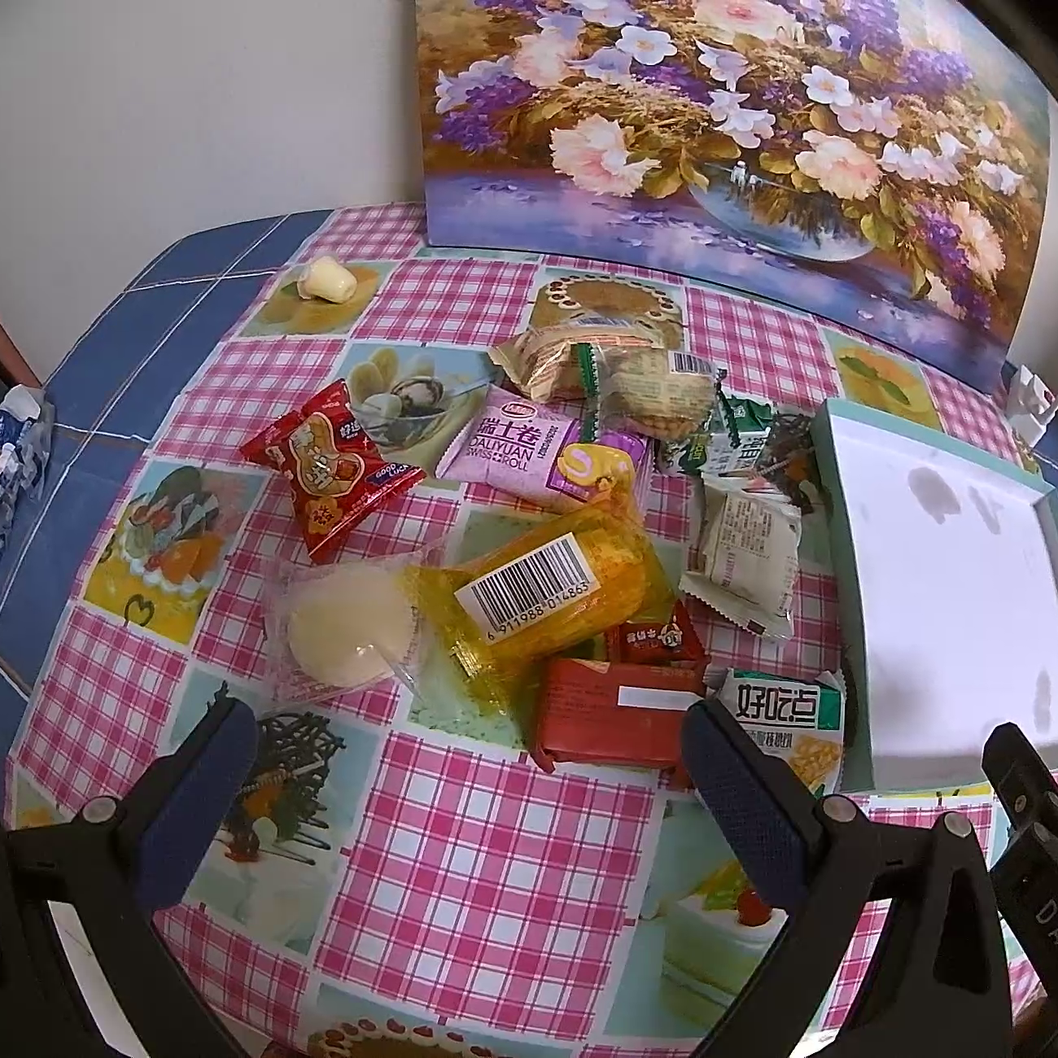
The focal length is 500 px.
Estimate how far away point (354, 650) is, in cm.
19.6
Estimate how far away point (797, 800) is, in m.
0.06
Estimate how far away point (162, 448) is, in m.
0.32
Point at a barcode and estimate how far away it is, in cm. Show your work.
Position in the image: (507, 601)
Endpoints: (472, 617), (585, 559)
Size in pixels = sqrt((585 - 472)^2 + (617 - 559)^2) = 127 px
Real size ≈ 4.9 cm
Distance from the camera = focal length * real size / size in pixels = 500 * 4.9 / 127 = 19.3 cm
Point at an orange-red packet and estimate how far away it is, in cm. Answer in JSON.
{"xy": [316, 446], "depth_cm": 24.5}
